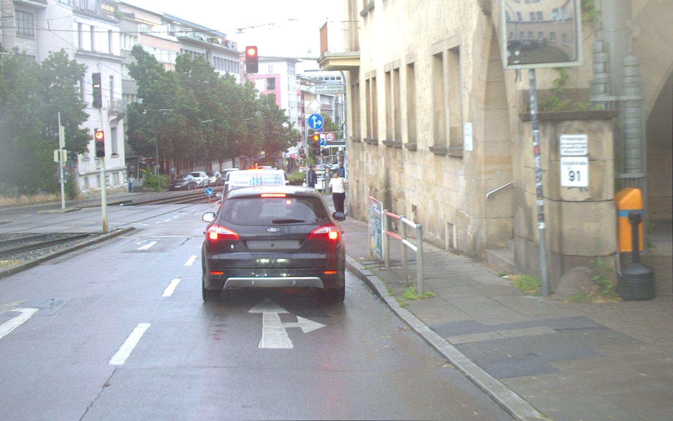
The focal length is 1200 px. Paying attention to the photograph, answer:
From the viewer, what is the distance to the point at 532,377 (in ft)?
30.9

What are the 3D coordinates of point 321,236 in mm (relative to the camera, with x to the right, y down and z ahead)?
(-153, 361, 14216)

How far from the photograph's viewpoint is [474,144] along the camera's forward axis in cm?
2005

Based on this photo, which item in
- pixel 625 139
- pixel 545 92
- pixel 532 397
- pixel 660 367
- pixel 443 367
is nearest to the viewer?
pixel 532 397

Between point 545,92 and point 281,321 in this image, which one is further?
point 545,92

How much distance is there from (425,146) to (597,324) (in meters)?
14.8

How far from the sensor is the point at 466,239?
21.0 metres

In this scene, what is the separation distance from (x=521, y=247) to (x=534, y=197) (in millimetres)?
3006

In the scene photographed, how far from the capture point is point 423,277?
1789 centimetres

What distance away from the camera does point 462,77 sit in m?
21.4

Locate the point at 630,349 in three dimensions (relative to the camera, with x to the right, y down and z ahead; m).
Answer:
(2.57, 1.24, 10.43)

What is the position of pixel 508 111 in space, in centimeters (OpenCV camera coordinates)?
(270, -146, 1864)

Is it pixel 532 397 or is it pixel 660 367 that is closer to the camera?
pixel 532 397

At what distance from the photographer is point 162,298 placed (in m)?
16.2

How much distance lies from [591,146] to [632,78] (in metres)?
1.52

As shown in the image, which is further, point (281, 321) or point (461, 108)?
point (461, 108)

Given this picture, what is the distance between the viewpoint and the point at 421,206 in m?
27.0

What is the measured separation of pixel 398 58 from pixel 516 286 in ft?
50.7

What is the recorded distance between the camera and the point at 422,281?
17071 mm

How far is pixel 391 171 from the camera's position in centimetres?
3288

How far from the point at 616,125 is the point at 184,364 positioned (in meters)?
5.92

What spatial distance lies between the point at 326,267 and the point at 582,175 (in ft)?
10.3

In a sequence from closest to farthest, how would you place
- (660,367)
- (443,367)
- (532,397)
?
(532,397) → (660,367) → (443,367)
